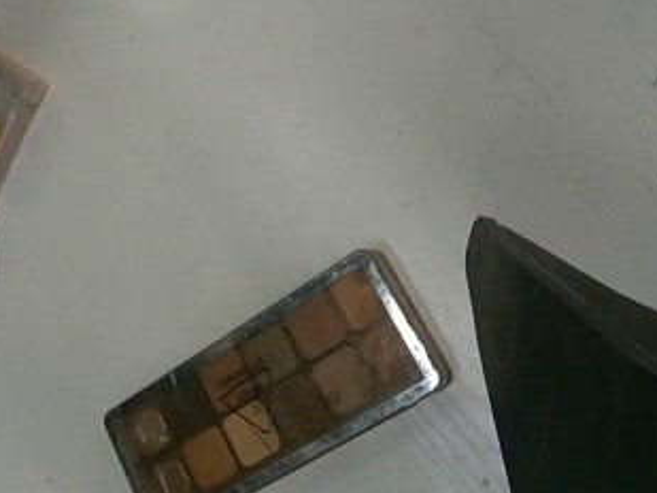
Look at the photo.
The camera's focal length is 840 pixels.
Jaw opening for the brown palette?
5.2 cm
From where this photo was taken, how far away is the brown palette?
29.5 cm
